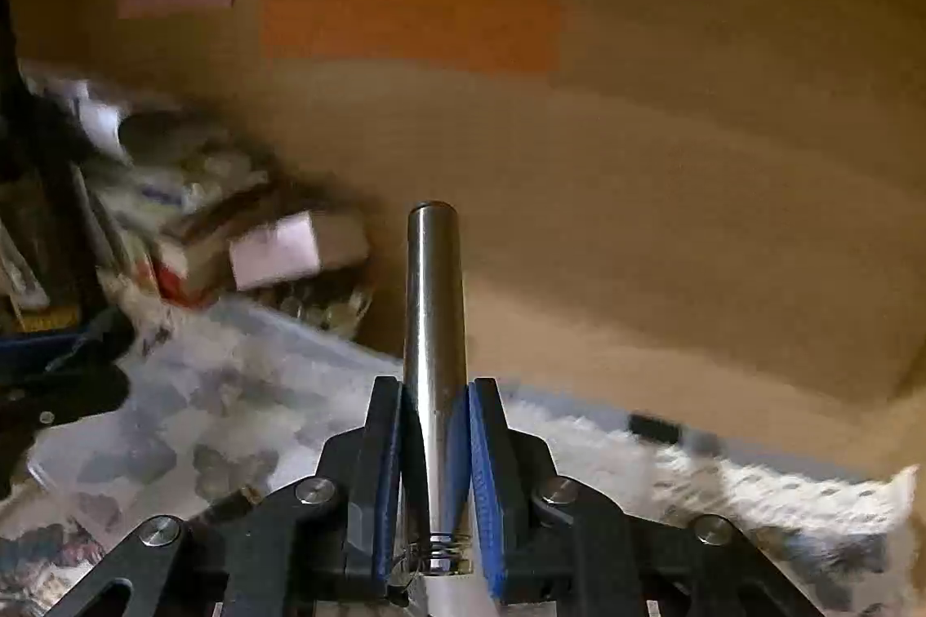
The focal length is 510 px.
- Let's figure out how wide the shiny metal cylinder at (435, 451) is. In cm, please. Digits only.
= 1.4
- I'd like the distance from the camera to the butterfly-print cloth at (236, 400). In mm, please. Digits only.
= 312
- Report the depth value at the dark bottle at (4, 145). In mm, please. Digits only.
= 219
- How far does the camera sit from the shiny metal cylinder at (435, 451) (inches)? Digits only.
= 4.1
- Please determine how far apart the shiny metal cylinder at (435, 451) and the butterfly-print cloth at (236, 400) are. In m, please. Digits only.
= 0.251
